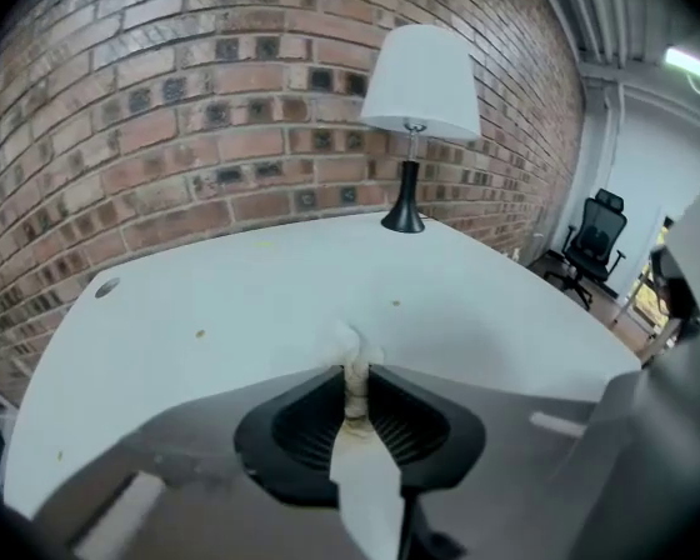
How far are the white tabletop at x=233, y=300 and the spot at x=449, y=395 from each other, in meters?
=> 0.219
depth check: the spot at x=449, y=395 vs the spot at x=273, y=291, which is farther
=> spot at x=273, y=291
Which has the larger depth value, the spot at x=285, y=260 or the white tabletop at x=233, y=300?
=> spot at x=285, y=260
